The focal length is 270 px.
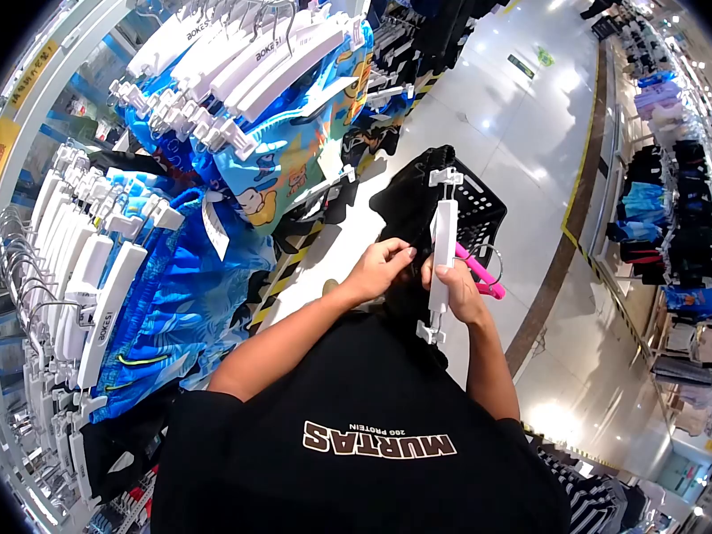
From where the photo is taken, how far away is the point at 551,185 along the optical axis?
1786 millimetres

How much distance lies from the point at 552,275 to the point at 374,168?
1584 millimetres

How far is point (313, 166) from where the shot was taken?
0.436 metres

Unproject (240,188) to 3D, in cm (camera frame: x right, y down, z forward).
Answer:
(-13.9, -9.6, 29.7)

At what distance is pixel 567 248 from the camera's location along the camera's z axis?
71.61 inches

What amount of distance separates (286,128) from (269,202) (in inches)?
4.82

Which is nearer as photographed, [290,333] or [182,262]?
[182,262]

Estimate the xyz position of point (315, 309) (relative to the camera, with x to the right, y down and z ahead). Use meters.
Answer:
(-0.057, 0.059, 0.379)

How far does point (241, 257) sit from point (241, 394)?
0.239m

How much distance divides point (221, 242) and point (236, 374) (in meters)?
0.181

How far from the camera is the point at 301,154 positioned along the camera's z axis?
0.369 m

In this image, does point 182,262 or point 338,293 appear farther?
point 338,293

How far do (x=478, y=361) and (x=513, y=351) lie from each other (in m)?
1.691

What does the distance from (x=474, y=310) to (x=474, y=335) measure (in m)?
0.063

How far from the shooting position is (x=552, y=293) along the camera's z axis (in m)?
1.745

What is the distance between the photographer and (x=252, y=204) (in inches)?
13.31

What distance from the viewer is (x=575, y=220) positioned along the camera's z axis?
5.947ft

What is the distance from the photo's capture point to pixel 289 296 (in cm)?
152.5

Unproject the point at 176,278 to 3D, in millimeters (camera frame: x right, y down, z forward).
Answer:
(-234, 11, 300)

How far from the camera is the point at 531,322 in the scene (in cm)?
170.8
